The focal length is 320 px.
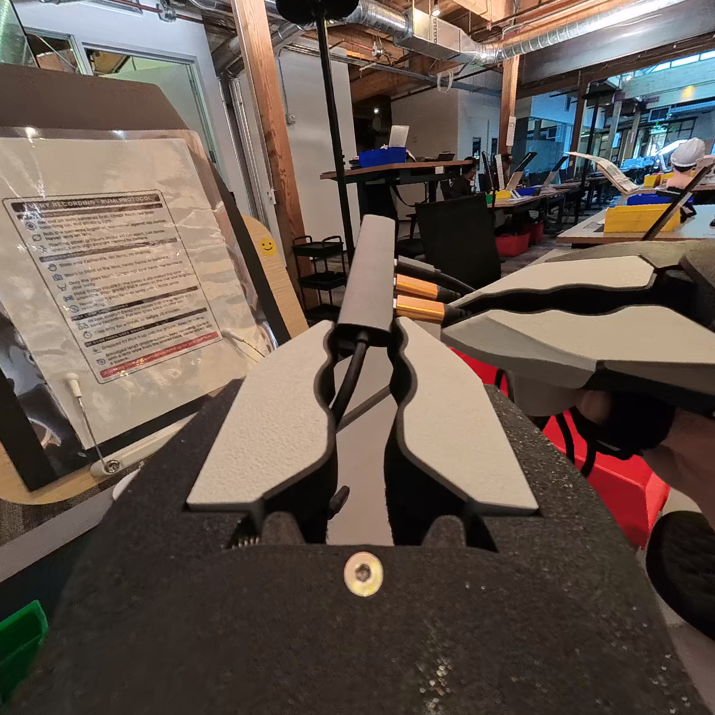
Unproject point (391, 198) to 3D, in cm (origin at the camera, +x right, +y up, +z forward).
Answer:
(34.3, 153.9, 305.6)

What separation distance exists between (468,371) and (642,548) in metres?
0.35

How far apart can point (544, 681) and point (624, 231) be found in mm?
2116

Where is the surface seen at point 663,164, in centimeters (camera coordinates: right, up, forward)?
(370.5, 233.8, 370.3)

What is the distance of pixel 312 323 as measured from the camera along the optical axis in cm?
297.3

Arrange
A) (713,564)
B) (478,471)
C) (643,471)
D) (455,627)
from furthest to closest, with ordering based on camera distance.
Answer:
(643,471)
(713,564)
(478,471)
(455,627)

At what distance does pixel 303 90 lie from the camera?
467.4 cm

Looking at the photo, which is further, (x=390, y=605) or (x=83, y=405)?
(x=83, y=405)

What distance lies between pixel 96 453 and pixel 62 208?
23.3cm

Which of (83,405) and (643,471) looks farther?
(643,471)

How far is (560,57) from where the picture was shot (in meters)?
4.68

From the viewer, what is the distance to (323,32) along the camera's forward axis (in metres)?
1.57

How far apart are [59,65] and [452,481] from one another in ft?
14.70

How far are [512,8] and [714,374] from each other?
23.688 feet

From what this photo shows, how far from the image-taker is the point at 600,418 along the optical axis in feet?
0.42

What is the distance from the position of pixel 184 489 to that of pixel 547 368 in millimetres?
117

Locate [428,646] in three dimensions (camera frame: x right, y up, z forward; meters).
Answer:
(0.009, -0.038, 0.044)

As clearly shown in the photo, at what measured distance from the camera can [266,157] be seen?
2753 mm

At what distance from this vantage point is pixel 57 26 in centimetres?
253.7

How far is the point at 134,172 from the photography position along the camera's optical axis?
346mm

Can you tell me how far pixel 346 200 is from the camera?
193.6 centimetres

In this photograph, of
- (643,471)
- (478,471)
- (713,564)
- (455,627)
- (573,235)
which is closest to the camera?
(455,627)

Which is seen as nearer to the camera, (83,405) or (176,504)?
(176,504)
